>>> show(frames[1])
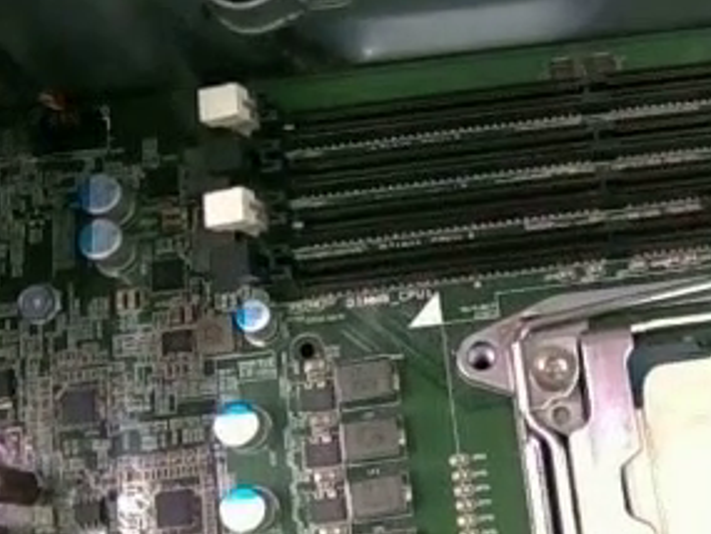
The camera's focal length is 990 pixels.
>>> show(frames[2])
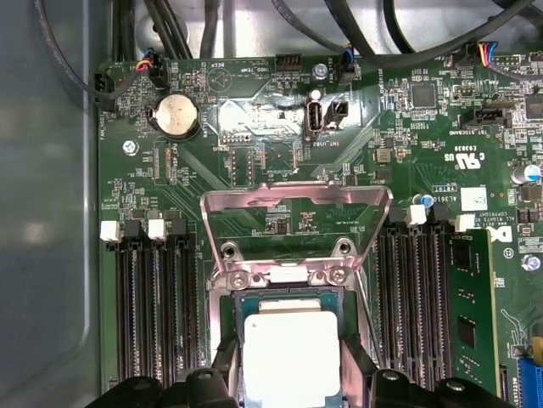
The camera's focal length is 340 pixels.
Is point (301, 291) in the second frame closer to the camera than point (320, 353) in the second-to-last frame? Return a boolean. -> True
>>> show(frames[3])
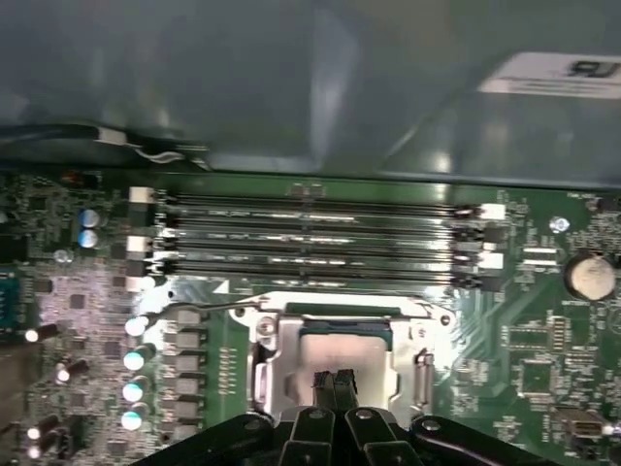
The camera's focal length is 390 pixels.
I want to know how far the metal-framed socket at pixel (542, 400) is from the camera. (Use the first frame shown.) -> 17.5 cm.
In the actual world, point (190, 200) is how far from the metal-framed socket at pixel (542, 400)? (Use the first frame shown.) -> 7.9 cm.
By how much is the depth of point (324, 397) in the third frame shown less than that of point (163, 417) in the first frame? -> 5.7 cm.
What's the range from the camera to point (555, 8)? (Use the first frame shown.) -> 19.3 cm.
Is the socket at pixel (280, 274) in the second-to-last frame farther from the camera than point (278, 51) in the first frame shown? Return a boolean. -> False
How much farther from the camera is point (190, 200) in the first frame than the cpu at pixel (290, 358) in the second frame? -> 5.0 cm.
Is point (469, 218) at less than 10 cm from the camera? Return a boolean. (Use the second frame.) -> False
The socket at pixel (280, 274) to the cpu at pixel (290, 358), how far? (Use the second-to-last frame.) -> 3.7 cm.
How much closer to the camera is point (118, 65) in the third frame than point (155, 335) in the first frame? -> 11.4 cm.
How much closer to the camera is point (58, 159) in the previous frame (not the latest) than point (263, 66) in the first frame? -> 6.7 cm.
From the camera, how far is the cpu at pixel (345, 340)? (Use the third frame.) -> 16.9 cm.
